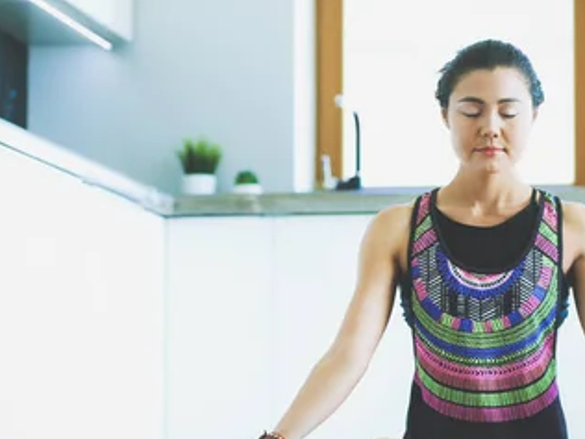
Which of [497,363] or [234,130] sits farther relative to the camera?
[234,130]

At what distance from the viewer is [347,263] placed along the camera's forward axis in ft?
15.1

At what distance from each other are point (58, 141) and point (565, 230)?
2.51 meters

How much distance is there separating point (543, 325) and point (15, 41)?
8.56ft

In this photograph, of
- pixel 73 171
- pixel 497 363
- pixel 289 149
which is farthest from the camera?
pixel 289 149

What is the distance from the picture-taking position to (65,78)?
5198mm

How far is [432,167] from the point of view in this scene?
17.0 feet

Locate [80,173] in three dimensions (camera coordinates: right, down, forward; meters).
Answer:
(-0.48, -0.11, 3.99)

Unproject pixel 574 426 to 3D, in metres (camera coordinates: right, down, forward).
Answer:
(0.72, 0.53, 4.45)

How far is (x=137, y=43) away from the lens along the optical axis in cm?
518

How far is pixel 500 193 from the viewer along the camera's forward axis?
117 inches

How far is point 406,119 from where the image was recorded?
5.21 metres

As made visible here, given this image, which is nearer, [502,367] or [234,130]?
[502,367]

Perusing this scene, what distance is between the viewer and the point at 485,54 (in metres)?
2.95

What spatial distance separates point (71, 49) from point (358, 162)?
36.4 inches

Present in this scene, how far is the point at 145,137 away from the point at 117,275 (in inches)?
36.4

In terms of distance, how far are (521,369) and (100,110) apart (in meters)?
2.53

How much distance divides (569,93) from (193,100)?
1.10 meters

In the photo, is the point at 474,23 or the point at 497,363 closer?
the point at 497,363

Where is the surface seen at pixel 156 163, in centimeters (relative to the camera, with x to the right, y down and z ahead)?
(-40, -16, 513)

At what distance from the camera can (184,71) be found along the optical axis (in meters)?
5.14

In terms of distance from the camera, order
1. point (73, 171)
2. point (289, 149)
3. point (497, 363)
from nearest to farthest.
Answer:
point (497, 363) < point (73, 171) < point (289, 149)

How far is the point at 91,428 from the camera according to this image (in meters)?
4.13
